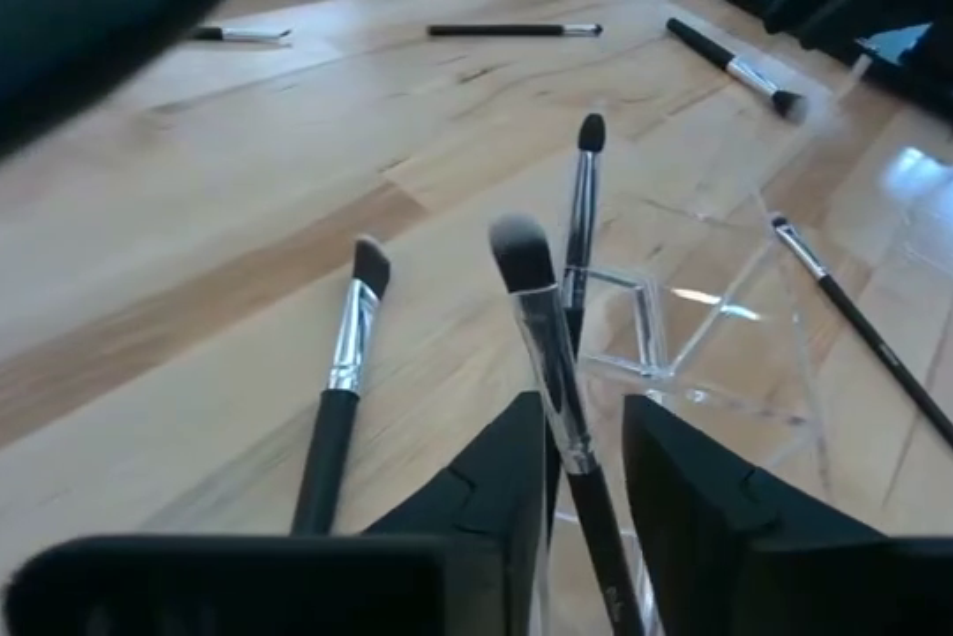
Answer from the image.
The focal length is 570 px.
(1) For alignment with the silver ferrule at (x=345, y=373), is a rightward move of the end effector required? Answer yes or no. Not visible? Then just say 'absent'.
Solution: no
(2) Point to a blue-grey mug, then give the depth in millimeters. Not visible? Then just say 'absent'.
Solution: absent
